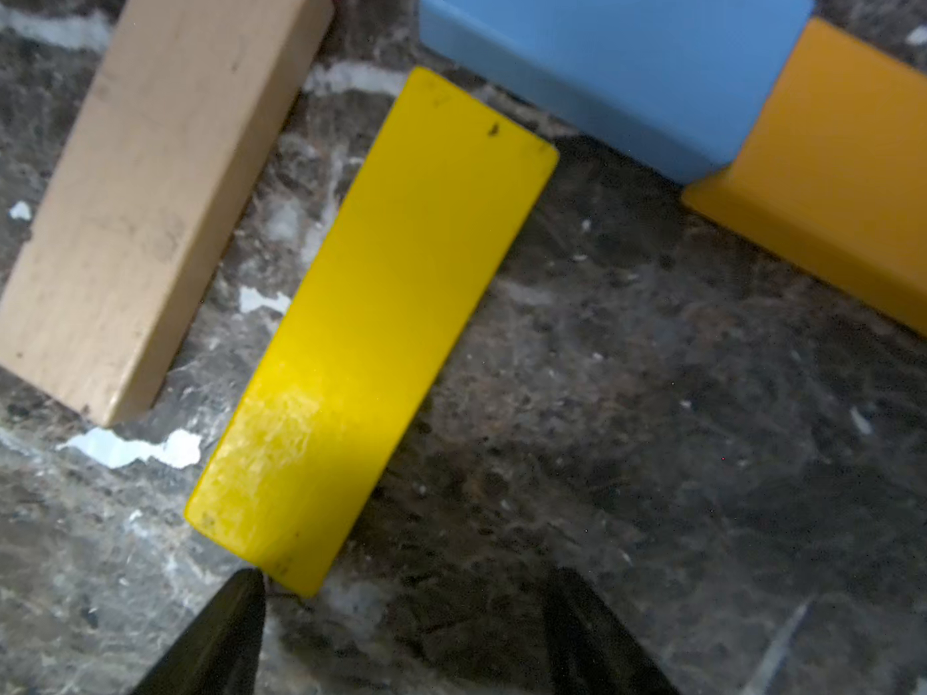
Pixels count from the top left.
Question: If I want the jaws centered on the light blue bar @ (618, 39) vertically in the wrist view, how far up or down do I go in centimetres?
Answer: Up by 9.5 centimetres.

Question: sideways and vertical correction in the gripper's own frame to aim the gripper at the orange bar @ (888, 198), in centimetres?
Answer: Right by 8.1 centimetres, then up by 7.3 centimetres.

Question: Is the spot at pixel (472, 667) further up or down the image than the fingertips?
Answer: Down.

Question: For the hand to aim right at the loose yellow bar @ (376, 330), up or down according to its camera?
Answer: Up.

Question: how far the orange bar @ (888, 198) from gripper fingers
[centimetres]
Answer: 11.0 centimetres.

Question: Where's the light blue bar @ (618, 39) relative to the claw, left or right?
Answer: Right.

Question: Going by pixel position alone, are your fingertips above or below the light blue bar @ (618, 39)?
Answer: Below.

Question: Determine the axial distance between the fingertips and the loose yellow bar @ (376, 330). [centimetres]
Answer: 1.0 centimetres.

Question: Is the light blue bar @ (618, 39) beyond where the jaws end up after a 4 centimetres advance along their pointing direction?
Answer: No.

